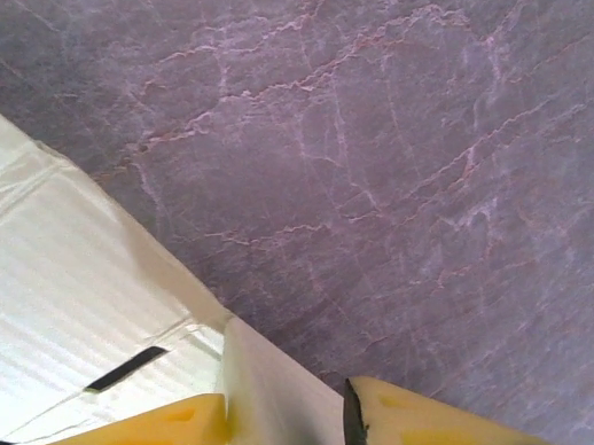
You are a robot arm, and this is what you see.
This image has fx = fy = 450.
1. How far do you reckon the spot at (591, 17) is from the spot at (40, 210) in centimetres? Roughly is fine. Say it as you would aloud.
twenty-four centimetres
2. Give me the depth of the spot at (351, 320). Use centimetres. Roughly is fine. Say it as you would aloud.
nineteen centimetres
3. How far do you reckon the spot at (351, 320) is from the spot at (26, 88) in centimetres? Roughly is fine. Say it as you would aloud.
fourteen centimetres
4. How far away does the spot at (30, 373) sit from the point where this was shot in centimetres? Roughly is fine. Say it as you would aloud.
twelve centimetres
